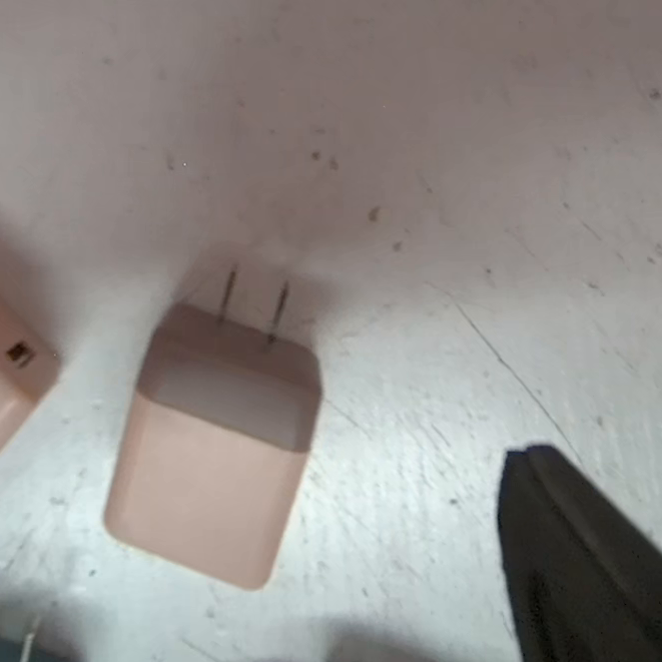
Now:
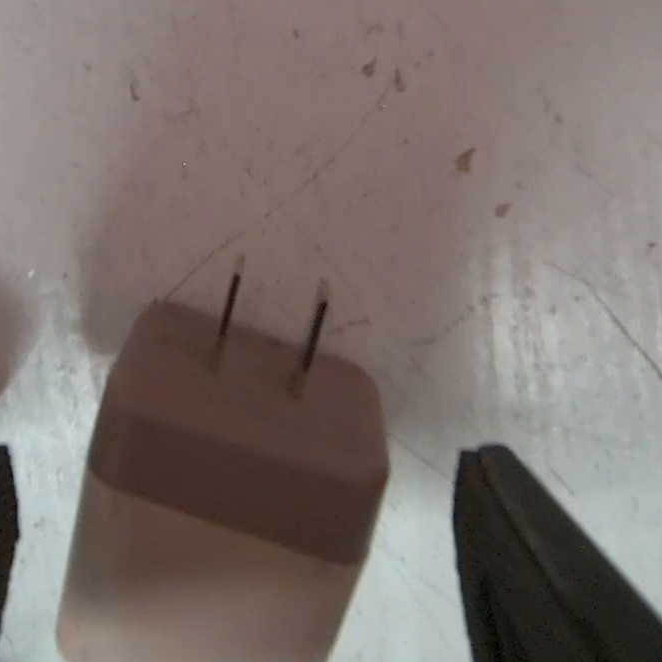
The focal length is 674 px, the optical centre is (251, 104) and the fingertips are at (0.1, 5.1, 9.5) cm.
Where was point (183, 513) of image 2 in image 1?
[199, 407]
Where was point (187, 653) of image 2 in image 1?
[193, 521]
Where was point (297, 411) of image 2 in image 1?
[267, 360]
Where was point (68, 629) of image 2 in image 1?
[114, 506]
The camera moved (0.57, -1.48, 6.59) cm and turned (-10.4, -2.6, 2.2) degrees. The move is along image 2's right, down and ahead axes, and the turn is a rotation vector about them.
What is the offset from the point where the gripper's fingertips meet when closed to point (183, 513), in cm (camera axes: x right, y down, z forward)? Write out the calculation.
Match in image 1: (199, 407)
Lens distortion: small
Without the rotation = (199, 407) rotated by (10.4, 2.6, -2.2) degrees = (241, 270)
Disparity in y = 270 − 513 = -243 px
Pixels from centre = 270 − 104 = 166 px
Depth = (focal length × move down − pixels from centre × move ahead) ÷ disparity = (674 × (-1.48) − 166 × 6.59) ÷ (-243) = (-997.52 − 1093.94) ÷ (-243) = -2091.46 ÷ (-243) = 8.6 cm
Right of the camera ≈ -0.9 cm
Down from the camera ≈ 4.9 cm
From the fingertips = (right, down, depth) − fingertips = (-0.9, 4.9, 8.6) − (0.1, 5.1, 9.5) = (-1.0, -0.2, -0.9) cm
Between the fingers? yes
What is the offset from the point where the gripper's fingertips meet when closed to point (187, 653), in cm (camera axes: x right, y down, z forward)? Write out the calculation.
Match in image 1: (193, 521)
Lens distortion: small
Without the rotation = (193, 521) rotated by (10.4, 2.6, -2.2) degrees = (240, 368)
Disparity in y = 368 − 653 = -285 px
Pixels from centre = 368 − 104 = 264 px
Depth = (focal length × move down − pixels from centre × move ahead) ÷ disparity = (674 × (-1.48) − 264 × 6.59) ÷ (-285) = (-997.52 − 1739.76) ÷ (-285) = -2737.28 ÷ (-285) = 9.6 cm
Right of the camera ≈ -0.9 cm
Down from the camera ≈ 7.3 cm
From the fingertips = (right, down, depth) − fingertips = (-0.9, 7.3, 9.6) − (0.1, 5.1, 9.5) = (-1.0, 2.2, 0.1) cm
Between the fingers? no
